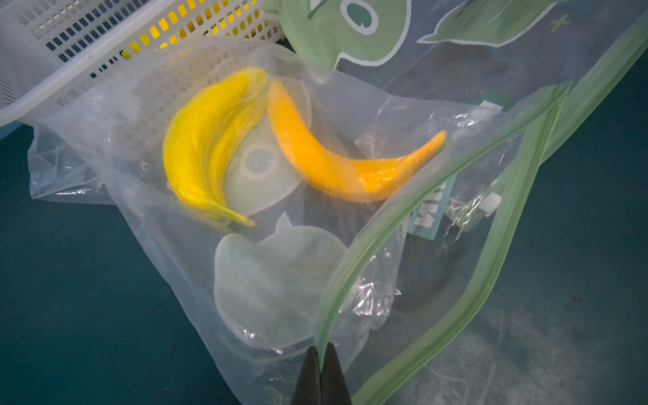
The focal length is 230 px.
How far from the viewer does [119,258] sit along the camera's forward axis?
21.8cm

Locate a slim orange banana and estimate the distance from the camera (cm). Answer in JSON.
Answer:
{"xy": [315, 154], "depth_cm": 18.2}

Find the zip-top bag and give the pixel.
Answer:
[245, 280]

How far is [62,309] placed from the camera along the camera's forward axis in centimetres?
21.0

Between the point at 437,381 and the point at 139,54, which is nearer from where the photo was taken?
the point at 437,381

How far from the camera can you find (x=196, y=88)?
22.5cm

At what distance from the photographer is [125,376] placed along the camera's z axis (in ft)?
0.583

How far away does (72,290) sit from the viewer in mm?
215

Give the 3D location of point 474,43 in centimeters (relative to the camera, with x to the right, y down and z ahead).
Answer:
(14.0, -14.2, 20.6)

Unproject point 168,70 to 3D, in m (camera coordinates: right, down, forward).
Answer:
(-0.144, -0.124, 0.214)

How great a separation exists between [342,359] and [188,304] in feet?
0.411

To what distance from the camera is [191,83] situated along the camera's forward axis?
0.224m

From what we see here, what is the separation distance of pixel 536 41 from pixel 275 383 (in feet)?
1.073

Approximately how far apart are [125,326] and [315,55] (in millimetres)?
289

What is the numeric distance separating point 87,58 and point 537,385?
0.373 metres

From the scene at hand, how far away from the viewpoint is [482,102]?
18.7 cm

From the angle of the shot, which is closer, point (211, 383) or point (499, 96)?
point (211, 383)

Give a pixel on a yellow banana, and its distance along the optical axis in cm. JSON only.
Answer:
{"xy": [200, 140], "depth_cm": 18.6}

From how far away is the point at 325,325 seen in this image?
0.102m

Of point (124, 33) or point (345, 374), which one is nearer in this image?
point (345, 374)
